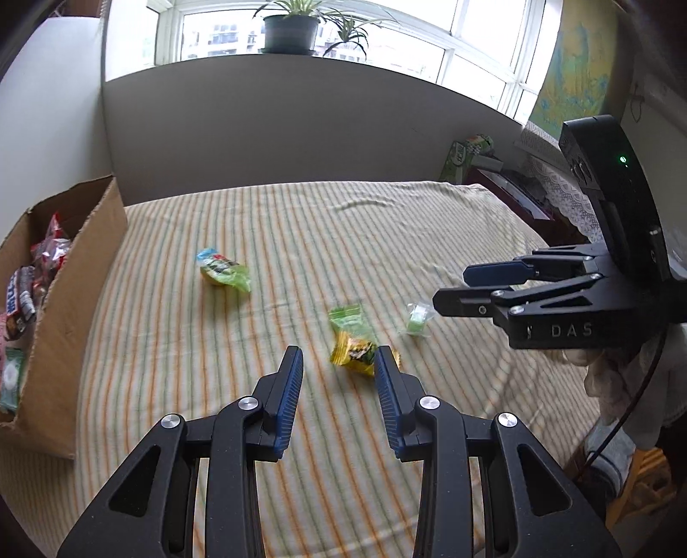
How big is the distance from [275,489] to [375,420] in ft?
0.237

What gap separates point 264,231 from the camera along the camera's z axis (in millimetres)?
248

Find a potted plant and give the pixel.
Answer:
(293,30)

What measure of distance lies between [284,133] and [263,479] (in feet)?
2.413

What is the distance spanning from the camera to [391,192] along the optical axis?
344mm

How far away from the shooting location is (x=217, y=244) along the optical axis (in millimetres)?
226

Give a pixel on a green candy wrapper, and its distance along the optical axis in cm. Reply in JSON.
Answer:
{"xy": [348, 322], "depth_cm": 18.9}

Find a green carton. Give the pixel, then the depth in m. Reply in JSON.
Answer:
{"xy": [460, 160], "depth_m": 0.790}

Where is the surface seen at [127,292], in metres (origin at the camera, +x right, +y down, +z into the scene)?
(-0.177, 0.006, 0.170)

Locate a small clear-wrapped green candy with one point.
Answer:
(417, 320)

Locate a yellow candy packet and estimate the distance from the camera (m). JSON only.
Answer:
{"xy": [352, 353], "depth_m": 0.158}

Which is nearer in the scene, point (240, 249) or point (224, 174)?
point (240, 249)

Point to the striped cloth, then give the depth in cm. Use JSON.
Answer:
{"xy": [344, 223], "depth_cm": 27.7}

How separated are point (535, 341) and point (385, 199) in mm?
273

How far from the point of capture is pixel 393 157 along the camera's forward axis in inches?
31.08

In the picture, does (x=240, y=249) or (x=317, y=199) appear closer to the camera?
(x=240, y=249)

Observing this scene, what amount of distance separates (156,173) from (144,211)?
0.468 metres

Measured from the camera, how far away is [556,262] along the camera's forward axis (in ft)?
0.468

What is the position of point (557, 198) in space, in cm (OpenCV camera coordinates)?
(98.8, -39.1, 83.9)

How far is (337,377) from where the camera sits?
16.0 centimetres

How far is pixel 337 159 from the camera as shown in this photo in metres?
0.735

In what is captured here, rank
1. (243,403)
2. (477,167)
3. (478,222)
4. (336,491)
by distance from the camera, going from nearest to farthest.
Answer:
1. (243,403)
2. (336,491)
3. (478,222)
4. (477,167)

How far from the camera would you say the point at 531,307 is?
0.096m
